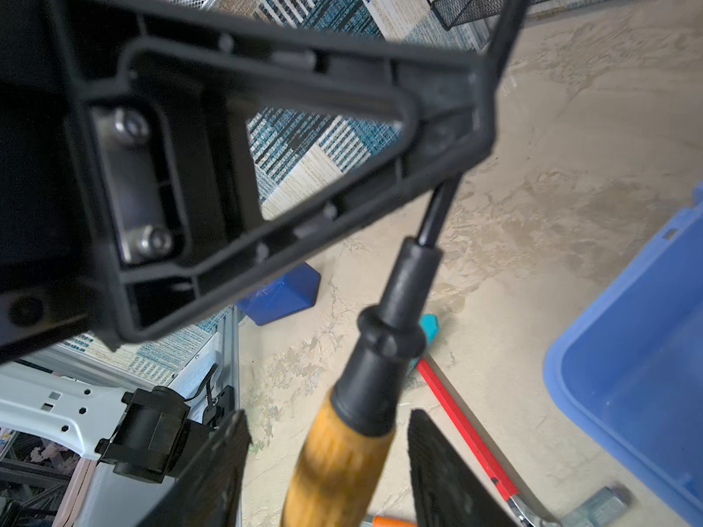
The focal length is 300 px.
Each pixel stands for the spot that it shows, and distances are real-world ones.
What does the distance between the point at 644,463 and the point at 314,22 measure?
2.022 ft

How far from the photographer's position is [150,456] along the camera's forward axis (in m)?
0.317

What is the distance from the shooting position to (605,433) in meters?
0.133

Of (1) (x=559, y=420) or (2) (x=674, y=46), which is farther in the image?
(2) (x=674, y=46)

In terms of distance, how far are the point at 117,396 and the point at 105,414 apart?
0.064 feet

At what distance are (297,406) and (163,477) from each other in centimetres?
16.8

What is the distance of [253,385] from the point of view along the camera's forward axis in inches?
17.68

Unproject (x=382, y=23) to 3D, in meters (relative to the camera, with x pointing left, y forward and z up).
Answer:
(-0.054, 0.535, 0.405)

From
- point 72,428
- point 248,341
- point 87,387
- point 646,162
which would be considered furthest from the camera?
point 248,341

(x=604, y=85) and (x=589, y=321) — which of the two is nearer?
(x=589, y=321)

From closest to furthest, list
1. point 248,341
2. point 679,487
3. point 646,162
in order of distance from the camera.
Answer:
point 679,487 → point 646,162 → point 248,341

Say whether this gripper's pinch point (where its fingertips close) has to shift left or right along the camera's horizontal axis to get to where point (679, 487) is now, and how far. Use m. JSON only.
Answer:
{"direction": "right", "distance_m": 0.123}

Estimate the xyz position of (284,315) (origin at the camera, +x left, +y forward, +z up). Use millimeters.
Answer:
(115, 495, -83)

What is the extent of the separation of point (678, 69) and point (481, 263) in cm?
22.8

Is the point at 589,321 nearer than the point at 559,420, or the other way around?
the point at 589,321

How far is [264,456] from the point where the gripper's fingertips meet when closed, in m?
0.325

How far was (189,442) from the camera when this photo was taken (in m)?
0.373

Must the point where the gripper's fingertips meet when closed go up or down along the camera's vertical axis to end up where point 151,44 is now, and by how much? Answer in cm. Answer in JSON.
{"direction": "up", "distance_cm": 8.7}

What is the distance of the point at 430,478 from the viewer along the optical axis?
0.259 feet

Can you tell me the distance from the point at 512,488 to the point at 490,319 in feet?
0.382

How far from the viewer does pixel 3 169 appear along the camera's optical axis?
54 millimetres

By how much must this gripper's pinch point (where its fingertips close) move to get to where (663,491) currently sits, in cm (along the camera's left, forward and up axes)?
(-12.0, 2.3, -2.7)

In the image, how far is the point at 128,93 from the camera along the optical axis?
0.173ft

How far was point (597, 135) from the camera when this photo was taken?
0.301 meters

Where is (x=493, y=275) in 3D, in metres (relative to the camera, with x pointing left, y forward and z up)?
(-0.132, 0.293, -0.010)

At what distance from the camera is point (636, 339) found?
0.180 meters

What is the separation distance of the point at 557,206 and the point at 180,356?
29.46 inches
